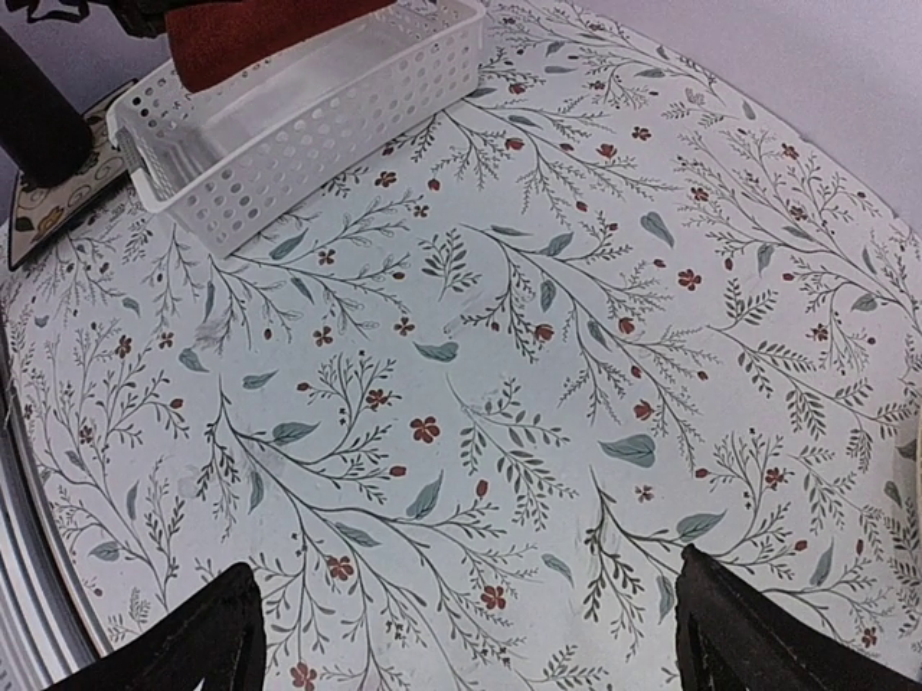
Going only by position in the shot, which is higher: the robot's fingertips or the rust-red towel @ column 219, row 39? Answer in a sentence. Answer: In the shot, the rust-red towel @ column 219, row 39 appears higher than the robot's fingertips.
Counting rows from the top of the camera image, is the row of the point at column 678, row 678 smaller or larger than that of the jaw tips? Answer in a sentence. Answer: The row number is larger for the point at column 678, row 678.
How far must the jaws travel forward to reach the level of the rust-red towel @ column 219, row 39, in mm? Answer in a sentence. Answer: In the pointing direction, the distance still to close between the jaws and the rust-red towel @ column 219, row 39 is 224 millimetres.
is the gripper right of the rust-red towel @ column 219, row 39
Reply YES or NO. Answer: YES.
